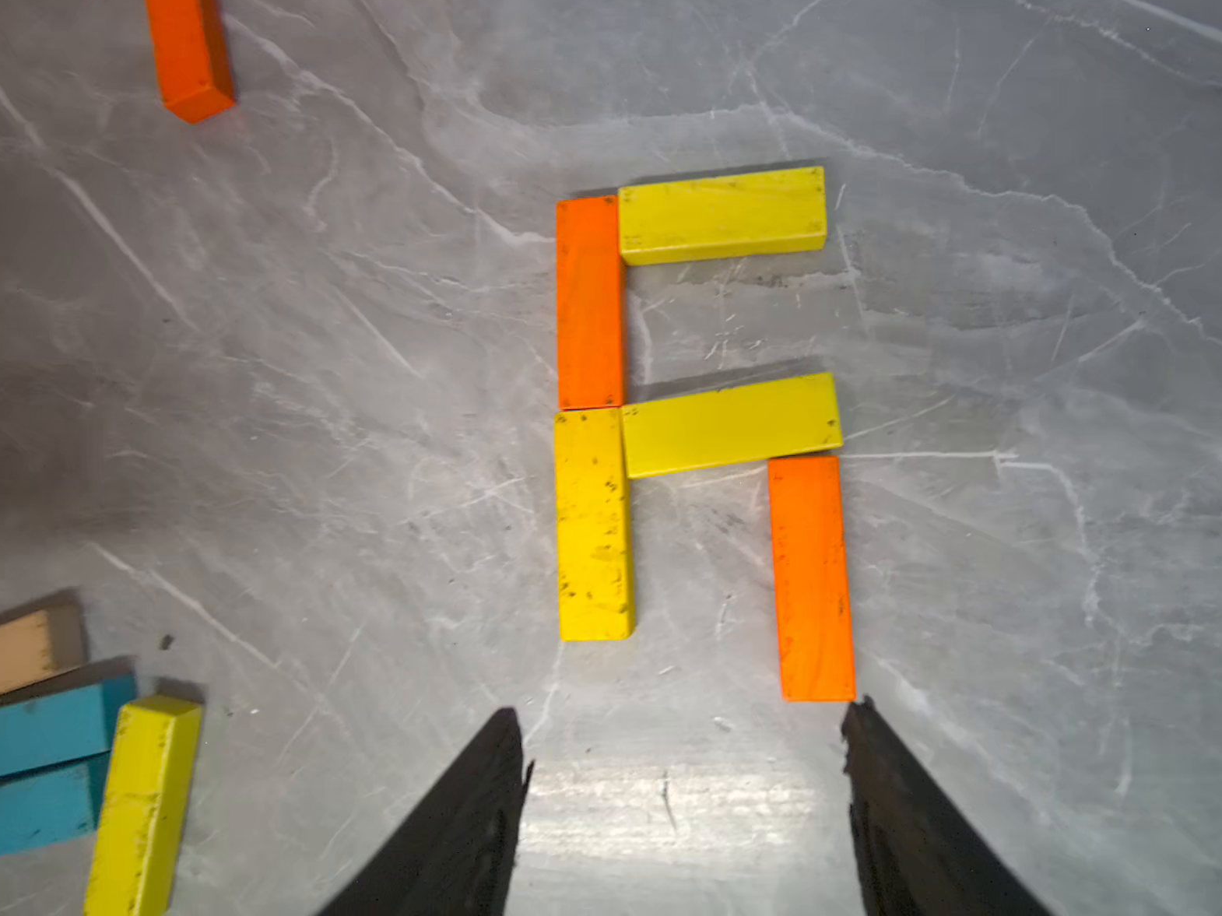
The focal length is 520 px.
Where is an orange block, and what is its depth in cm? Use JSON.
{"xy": [813, 606], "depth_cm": 20.9}
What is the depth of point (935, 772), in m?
0.211
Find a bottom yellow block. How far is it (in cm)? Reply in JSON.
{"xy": [595, 583], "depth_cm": 22.0}
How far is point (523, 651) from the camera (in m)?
0.236
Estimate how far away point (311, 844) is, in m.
0.241
